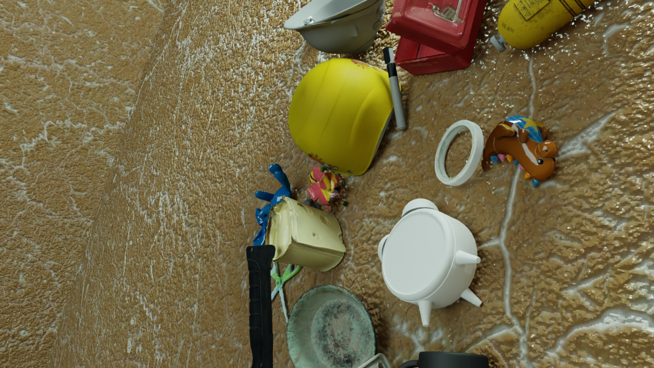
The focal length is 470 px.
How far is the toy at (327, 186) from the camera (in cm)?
86.2
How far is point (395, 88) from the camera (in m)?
0.774
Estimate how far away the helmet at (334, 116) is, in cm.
85.1
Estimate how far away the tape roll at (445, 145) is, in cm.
65.5
